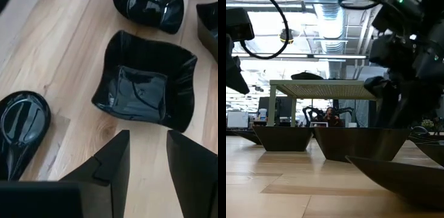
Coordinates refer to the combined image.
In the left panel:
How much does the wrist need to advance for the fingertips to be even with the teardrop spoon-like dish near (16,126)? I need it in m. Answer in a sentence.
Moving straight along its axis, the tool tip reaches the level of the teardrop spoon-like dish near (16,126) after 0.063 meters.

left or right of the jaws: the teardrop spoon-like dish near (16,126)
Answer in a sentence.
To line up with the teardrop spoon-like dish near (16,126), the gripper must shift left.

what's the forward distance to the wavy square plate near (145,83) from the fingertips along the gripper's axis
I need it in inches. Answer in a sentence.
For the fingertips to be even with the wavy square plate near (145,83), the arm must advance 4.8 inches.

